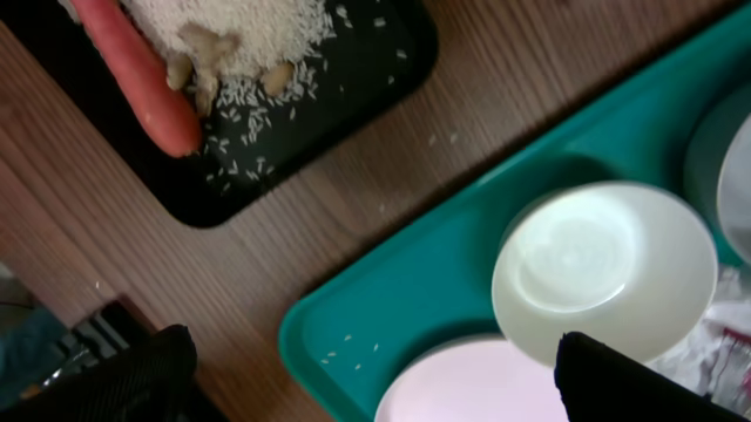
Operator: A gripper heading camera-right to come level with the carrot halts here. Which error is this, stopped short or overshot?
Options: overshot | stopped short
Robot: overshot
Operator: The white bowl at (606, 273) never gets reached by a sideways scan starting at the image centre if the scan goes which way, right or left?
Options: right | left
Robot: left
